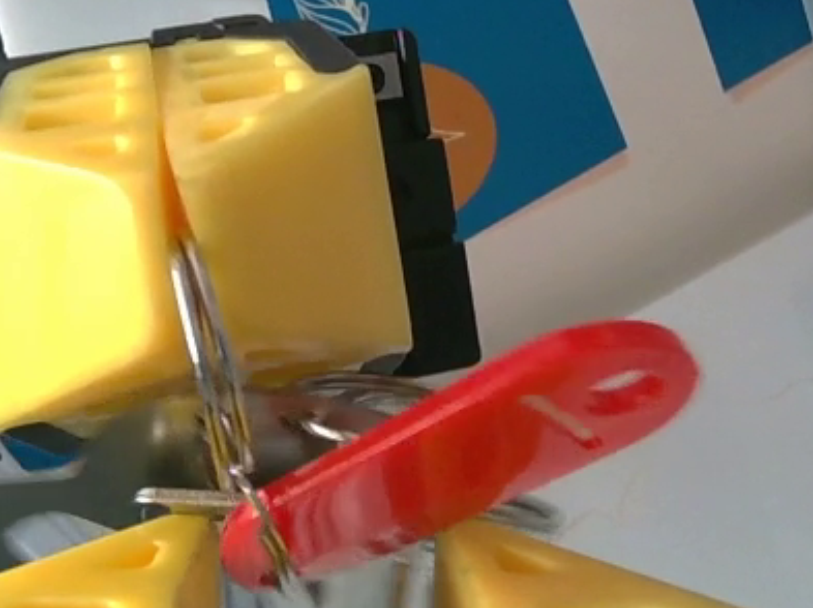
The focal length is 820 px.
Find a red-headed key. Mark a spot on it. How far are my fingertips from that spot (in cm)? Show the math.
Where the fingertips would meet: pixel (326, 553), depth: about 9.4 cm
Red-headed key: pixel (582, 391), depth: about 7.0 cm
Forward = object depth - fingertip depth = 7.0 - 9.4 = -2.4 cm
Right of the fingertips: about 2.2 cm
Down from the fingertips: about -2.3 cm
Total distance = sqrt(forward^2 + right^2 + down^2) = sqrt((-2.4)^2 + 2.2^2 + (-2.3)^2) = 4.0 cm
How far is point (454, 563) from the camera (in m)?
0.081
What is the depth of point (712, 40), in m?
0.770
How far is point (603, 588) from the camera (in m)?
0.073
